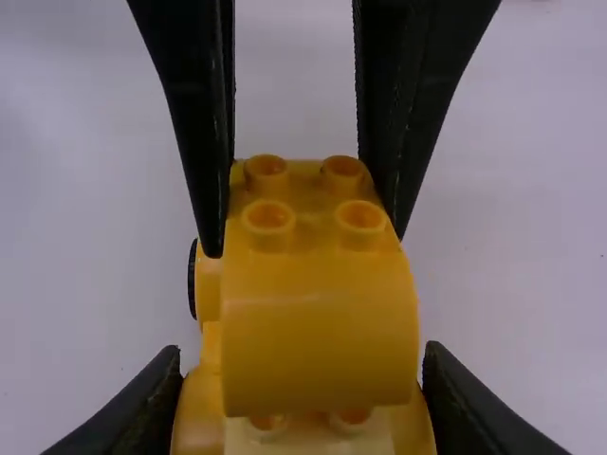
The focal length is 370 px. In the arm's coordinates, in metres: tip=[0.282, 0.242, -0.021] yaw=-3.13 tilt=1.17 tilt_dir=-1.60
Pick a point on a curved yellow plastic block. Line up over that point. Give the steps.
Curved yellow plastic block: at (318, 332)
Going straight down, the gripper lands at: (307, 368)
Offset right in the image ≈ -0.002 m
Offset up in the image ≈ -0.010 m (measured parallel to the ground, though from here the point appears above the landing spot)
Image right, in the arm's axes = (cos(yaw), sin(yaw)) = (cos(-3.13), sin(-3.13)) = (-1.000, -0.012)
Image up, in the arm's axes = (-sin(yaw), cos(yaw)) = (0.012, -1.000)
Move = offset right × image right + offset up × image up = -0.002 × (-1.000, -0.012) + (-0.010) × (0.012, -1.000) = (0.002, 0.010) m
New position = tip + move = (0.282, 0.242) + (0.002, 0.010) = (0.284, 0.252) m
Distance to move = √(0.002² + 0.010²) = 0.010 m
Lined up before the move (within 0.02 m)? 0.010 < 0.02, so yes
